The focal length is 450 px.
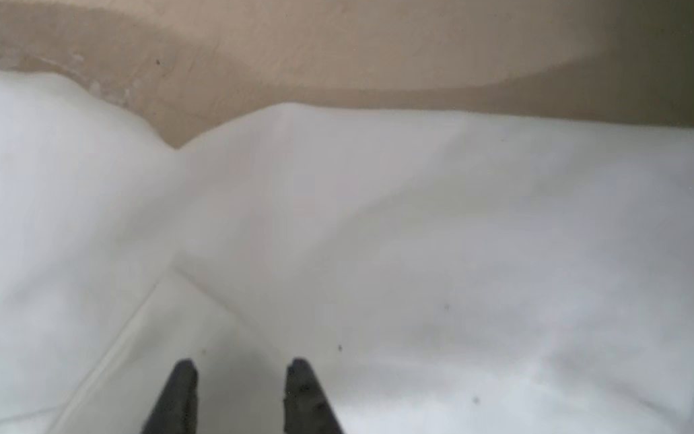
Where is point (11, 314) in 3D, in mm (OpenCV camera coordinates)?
(-72, 20, 89)

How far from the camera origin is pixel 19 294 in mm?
89

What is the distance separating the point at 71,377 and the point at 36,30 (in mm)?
79

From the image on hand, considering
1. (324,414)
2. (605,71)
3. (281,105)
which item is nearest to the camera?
(324,414)

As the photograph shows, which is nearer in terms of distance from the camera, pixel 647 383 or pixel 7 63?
pixel 7 63

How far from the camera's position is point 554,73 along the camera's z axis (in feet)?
0.484

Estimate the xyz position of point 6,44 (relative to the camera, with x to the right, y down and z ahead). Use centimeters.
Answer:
(-8.6, -4.0, 9.5)

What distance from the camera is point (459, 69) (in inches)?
5.41

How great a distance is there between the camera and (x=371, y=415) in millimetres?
122

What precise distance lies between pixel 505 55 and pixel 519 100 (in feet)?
0.042

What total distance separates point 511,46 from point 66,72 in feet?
0.413

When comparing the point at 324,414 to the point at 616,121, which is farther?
the point at 616,121

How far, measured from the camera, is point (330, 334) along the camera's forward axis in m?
0.118

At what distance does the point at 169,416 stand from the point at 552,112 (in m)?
0.130

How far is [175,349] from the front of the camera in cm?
10.5

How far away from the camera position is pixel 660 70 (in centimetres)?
15.9

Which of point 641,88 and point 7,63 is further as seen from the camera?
point 641,88

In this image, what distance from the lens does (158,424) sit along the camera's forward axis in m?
0.077

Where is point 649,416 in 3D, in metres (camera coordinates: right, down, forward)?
(0.071, 0.044, 0.139)

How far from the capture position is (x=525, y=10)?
0.142 m

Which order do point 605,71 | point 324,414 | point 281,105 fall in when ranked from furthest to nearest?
point 605,71 > point 281,105 > point 324,414

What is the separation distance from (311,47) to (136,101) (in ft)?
0.163

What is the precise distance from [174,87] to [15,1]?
0.149 feet
